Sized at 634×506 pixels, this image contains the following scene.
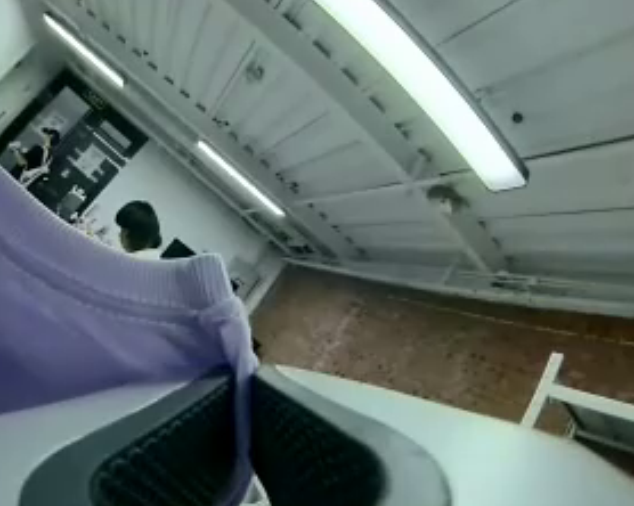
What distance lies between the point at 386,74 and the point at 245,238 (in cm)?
327.8

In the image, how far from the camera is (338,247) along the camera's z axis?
4.23 meters

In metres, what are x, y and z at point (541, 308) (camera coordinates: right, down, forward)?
(1.513, 0.403, 2.218)

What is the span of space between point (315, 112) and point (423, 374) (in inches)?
83.47

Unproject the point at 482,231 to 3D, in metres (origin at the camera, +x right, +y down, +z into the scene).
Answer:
(1.219, -0.134, 2.500)

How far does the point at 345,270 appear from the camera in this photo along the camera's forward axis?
4.11 metres

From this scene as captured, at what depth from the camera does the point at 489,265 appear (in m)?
2.56

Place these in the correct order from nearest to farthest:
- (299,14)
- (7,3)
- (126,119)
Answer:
(299,14)
(7,3)
(126,119)

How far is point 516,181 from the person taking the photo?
54.75 inches

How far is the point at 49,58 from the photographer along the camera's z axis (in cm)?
322.1

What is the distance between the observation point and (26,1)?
2.18m

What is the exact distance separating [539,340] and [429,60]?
1.88 metres

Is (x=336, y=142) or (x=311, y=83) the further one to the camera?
(x=336, y=142)

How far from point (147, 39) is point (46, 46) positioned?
83.21 inches

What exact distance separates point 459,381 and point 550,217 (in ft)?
3.99

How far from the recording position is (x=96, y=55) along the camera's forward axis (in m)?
2.51

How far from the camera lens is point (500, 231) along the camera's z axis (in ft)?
8.02

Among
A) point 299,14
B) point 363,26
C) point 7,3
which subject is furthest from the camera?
point 7,3

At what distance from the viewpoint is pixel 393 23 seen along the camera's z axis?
104.8 centimetres

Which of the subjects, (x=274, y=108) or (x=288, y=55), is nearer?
(x=288, y=55)

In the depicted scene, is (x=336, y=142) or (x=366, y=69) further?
(x=336, y=142)

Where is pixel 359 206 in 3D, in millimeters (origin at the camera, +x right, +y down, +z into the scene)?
(418, -449, 3376)

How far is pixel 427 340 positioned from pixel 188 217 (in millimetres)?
3163
